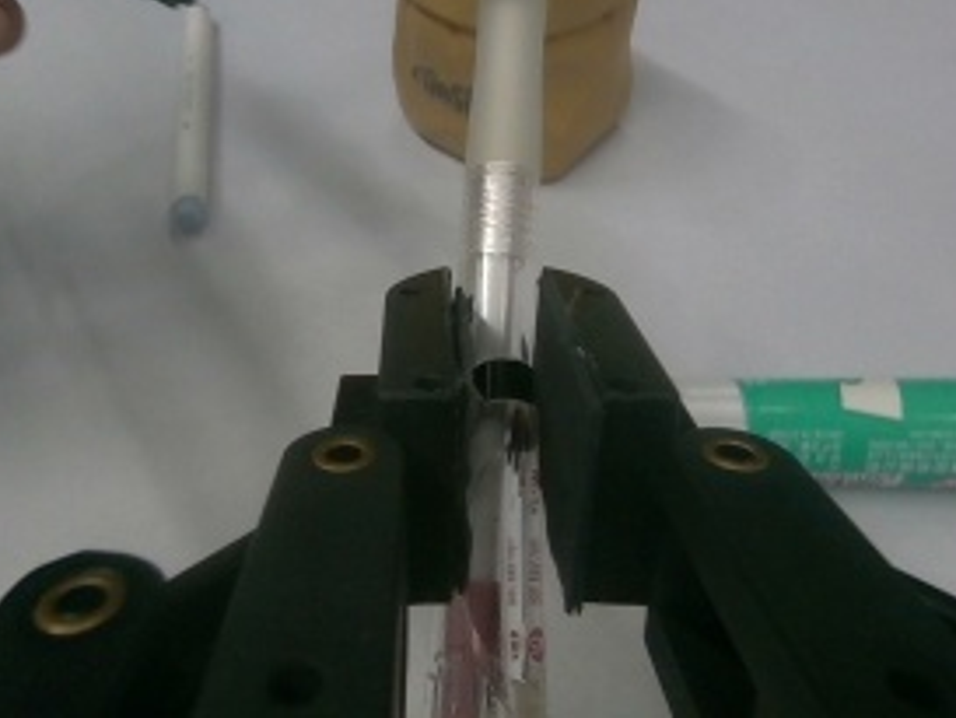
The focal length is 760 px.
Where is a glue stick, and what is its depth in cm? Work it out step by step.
Location: (877, 432)
Edge pixels: (912, 488), (914, 380)
Span in the image = √((914 - 912)² + (488 - 380)²) = 108 px
True span ≈ 2.4 cm
Depth = focal length × true span / span in the image = 760 × 2.4 / 108 = 16.9 cm
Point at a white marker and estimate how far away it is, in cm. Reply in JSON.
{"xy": [194, 92], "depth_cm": 31.1}
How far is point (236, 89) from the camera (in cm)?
32.6
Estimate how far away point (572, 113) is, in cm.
24.6
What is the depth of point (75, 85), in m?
0.342
